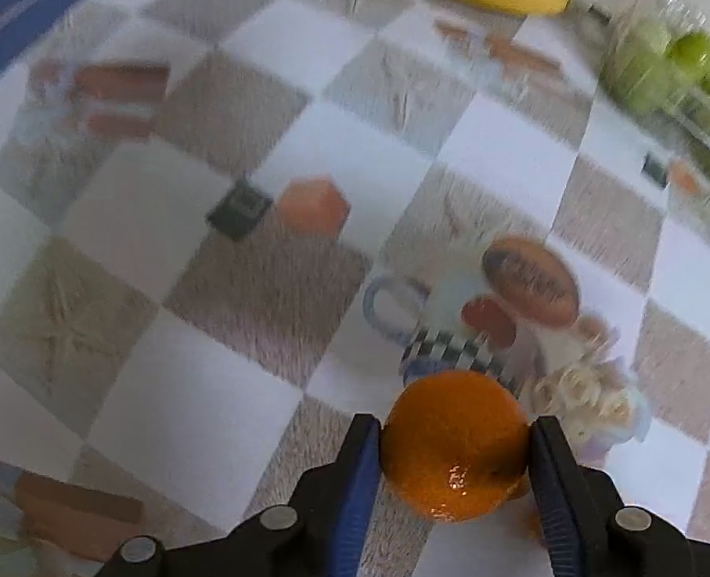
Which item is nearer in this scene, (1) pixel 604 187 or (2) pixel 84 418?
(2) pixel 84 418

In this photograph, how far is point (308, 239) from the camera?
7.75 inches

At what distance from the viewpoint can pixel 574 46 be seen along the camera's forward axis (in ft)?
0.944

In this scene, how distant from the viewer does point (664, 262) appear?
227 mm

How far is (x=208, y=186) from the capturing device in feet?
0.649

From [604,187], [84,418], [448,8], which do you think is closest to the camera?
[84,418]

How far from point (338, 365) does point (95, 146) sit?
0.499 feet

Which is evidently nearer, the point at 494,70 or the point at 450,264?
the point at 450,264

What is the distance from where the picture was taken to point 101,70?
8.31 inches

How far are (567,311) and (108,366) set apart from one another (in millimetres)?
198

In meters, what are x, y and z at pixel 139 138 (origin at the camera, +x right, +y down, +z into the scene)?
(-0.103, -0.068, 0.201)

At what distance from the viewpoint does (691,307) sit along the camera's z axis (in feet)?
0.722

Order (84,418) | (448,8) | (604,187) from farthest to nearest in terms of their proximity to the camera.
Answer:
(448,8)
(604,187)
(84,418)

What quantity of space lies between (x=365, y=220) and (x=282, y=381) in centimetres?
7.6

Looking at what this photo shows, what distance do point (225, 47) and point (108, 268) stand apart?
129 mm

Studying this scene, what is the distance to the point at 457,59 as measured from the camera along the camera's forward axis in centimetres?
25.1

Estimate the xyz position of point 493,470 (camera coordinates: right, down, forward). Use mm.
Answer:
(31, 43, 103)

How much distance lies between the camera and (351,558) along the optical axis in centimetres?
8.0

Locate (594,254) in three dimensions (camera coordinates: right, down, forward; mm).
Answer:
(119, -18, 220)

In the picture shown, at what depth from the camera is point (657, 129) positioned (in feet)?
0.898

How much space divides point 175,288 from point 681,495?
0.822 ft

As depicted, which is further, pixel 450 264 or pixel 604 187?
pixel 604 187

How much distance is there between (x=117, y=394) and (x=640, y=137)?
1.049 ft
